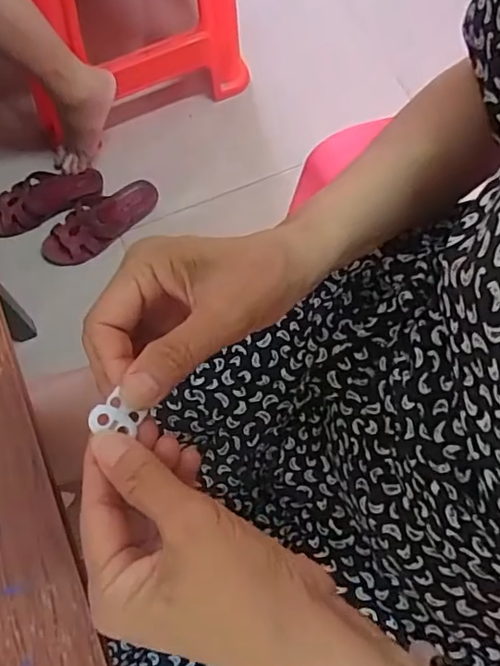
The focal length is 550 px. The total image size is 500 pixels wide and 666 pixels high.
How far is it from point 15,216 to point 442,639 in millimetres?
833

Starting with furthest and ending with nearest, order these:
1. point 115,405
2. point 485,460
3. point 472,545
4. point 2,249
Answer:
point 2,249 > point 472,545 > point 485,460 > point 115,405

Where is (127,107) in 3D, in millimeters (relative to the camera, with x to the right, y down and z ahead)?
(-239, -428, 1016)

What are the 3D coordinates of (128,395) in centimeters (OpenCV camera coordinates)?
(-5.6, 2.8, 23.9)

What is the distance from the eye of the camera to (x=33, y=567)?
0.974ft

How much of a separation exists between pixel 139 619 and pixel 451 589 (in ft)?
0.80

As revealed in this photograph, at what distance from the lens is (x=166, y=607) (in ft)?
0.65

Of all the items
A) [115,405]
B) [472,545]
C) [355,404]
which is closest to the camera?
[115,405]

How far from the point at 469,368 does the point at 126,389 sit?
0.16m

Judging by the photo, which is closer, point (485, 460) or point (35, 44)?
point (485, 460)

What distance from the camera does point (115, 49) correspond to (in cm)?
121.3

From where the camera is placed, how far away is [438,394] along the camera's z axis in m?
0.34

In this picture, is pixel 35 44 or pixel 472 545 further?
pixel 35 44

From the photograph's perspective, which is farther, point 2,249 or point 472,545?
point 2,249

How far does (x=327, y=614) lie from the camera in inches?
7.79

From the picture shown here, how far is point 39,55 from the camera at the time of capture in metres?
0.73

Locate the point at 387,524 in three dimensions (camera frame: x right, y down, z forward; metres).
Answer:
(0.086, 0.125, 0.375)

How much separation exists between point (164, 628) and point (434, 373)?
212mm

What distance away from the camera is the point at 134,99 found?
3.332ft

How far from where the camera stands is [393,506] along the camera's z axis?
1.239 feet

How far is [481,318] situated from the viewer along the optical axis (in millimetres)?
243

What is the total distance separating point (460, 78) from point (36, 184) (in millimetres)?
758

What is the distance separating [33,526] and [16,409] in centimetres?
7.1
